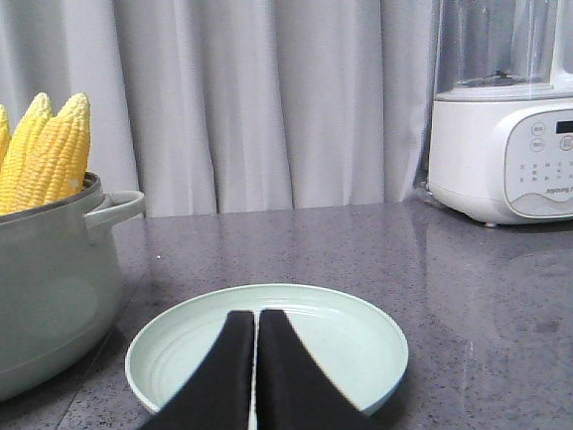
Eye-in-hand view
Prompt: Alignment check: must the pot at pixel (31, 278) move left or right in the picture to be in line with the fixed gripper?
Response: right

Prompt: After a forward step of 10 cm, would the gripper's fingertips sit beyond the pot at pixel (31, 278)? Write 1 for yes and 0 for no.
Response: 0

